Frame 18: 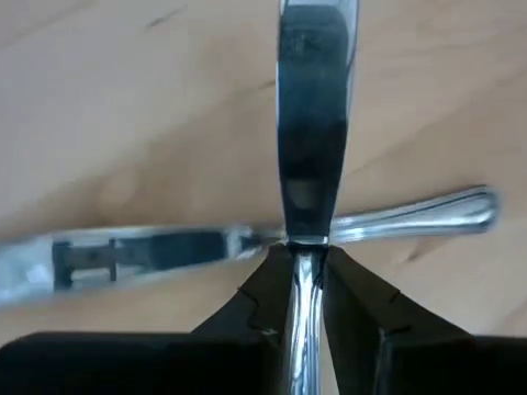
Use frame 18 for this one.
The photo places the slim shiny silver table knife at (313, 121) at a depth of 77 mm.
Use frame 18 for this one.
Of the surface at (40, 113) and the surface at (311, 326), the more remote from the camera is the surface at (40, 113).
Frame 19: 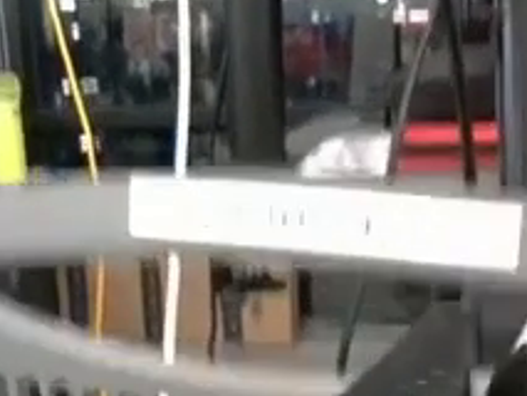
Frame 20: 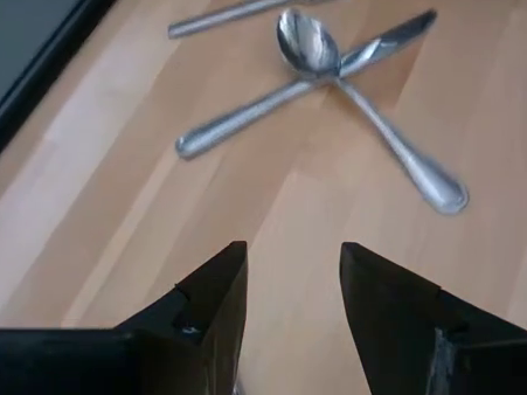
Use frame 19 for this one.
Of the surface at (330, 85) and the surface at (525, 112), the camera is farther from the surface at (330, 85).
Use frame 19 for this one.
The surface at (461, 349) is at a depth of 86 mm.
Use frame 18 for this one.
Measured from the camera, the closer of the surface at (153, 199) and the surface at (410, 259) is the surface at (153, 199).
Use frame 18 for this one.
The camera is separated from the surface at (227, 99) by 132 mm.
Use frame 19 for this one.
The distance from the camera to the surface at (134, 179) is 232 mm.
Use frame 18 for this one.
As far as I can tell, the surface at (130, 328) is 127 mm from the camera.
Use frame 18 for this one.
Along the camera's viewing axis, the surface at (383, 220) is 146 mm out.
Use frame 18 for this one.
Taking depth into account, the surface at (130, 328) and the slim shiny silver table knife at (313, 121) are 100 mm apart.
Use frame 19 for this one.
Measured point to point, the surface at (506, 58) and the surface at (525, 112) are 20 mm apart.
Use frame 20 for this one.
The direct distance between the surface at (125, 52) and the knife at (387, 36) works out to 221 mm.
